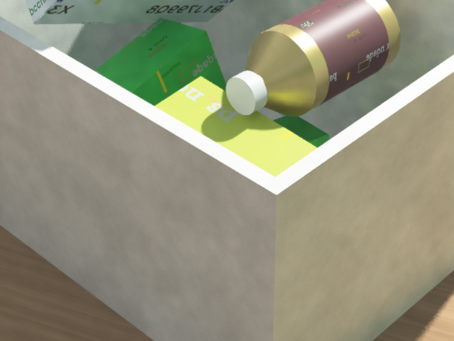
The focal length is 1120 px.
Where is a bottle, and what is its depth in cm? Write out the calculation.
Position in the image: (316, 57)
Edge pixels: (291, 18), (332, 97)
Size in pixels = √((332 - 291)² + (97 - 18)²) = 89 px
Real size ≈ 6.8 cm
Depth = focal length · real size / size in pixels = 1120 · 6.8 / 89 = 85.6 cm
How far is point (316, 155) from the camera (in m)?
0.703
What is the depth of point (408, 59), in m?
0.949
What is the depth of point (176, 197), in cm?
75.6
